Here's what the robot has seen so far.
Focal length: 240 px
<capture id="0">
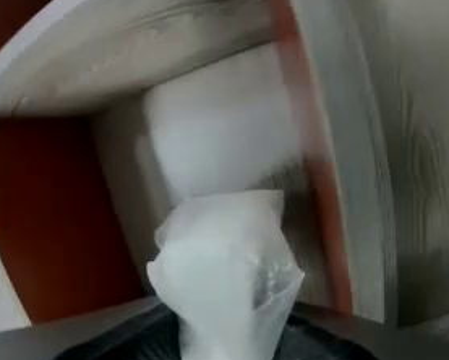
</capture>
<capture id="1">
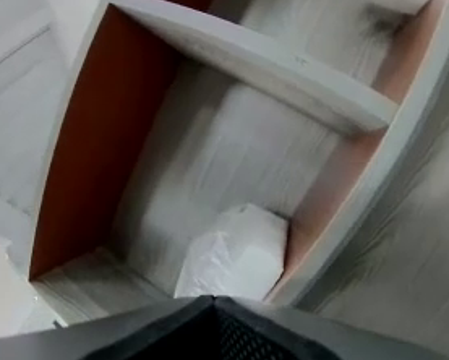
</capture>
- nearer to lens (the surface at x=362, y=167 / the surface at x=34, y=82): surface at x=362, y=167
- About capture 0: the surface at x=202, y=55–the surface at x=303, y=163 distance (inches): 5
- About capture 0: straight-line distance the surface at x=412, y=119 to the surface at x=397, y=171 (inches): 2
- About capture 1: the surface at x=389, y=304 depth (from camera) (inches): 10
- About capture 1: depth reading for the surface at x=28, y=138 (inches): 65
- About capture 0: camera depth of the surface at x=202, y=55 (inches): 7
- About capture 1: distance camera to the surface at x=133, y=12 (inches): 6
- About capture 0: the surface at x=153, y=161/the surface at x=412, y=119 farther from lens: surface at x=153, y=161
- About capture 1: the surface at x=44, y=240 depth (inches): 9
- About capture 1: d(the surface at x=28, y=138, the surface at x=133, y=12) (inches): 85
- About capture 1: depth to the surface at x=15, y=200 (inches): 71
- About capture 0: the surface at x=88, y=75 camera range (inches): 6
